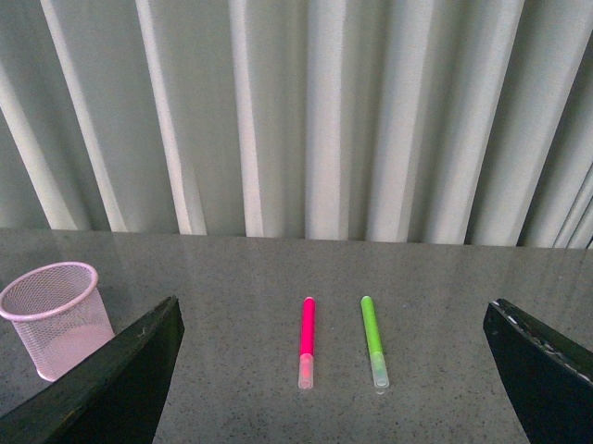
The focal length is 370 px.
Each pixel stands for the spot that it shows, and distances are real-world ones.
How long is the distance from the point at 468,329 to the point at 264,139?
394 mm

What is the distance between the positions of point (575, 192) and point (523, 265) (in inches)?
5.41

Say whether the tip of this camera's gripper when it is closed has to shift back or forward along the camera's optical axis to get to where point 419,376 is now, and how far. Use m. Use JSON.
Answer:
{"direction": "forward", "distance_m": 0.300}

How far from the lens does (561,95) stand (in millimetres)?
500

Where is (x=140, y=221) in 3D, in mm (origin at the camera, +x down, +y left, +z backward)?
(-9, 295, -693)

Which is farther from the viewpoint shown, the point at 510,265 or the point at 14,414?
the point at 510,265

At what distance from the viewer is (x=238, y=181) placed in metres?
0.656

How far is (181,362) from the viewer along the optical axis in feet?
1.378

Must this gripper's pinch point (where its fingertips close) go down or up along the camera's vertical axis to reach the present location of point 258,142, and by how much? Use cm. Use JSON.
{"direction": "up", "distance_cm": 15.2}

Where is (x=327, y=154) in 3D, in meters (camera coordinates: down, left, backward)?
(-0.113, -0.048, -0.576)

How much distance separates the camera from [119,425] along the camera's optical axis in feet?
0.239

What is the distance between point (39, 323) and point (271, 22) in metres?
0.452

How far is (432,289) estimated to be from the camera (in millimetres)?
535

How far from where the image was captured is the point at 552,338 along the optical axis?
7.9cm

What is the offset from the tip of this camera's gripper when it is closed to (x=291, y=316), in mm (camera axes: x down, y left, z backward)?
(96, 15, -384)

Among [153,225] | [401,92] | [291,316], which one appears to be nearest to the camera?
[291,316]

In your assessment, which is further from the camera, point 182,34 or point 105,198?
point 105,198

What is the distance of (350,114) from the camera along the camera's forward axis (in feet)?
1.782

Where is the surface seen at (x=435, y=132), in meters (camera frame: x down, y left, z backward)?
(-0.150, -0.220, -0.587)

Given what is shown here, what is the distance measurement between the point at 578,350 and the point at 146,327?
9.3cm

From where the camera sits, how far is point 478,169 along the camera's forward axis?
56.5 cm

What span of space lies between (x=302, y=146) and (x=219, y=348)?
0.350m

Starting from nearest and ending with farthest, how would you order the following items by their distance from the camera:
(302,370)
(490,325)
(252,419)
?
(490,325) → (252,419) → (302,370)

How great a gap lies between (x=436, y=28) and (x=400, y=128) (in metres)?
0.136

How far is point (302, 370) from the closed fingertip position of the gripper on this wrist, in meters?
0.327

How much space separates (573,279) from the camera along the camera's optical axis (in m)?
0.557

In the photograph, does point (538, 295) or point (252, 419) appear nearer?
point (252, 419)
